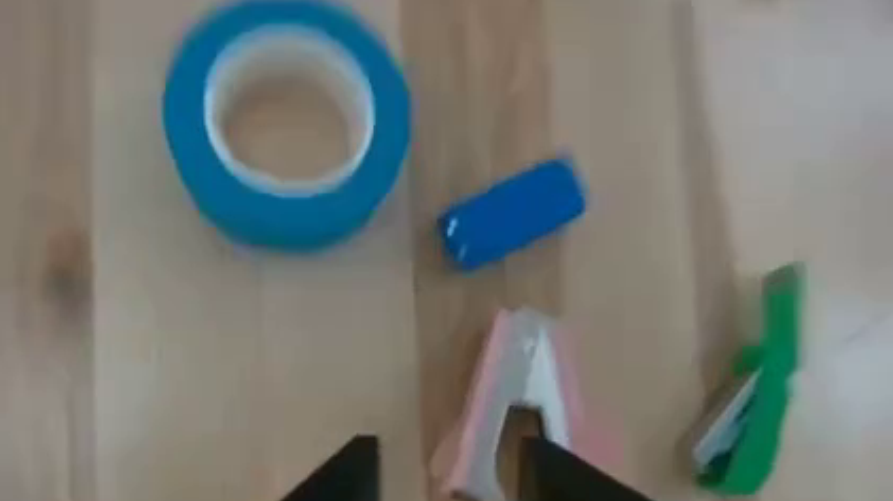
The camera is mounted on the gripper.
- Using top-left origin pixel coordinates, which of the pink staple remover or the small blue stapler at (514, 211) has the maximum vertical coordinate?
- the pink staple remover
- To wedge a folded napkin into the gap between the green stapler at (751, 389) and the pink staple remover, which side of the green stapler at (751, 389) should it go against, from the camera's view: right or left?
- left
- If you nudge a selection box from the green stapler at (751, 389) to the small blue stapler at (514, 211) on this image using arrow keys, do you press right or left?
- left
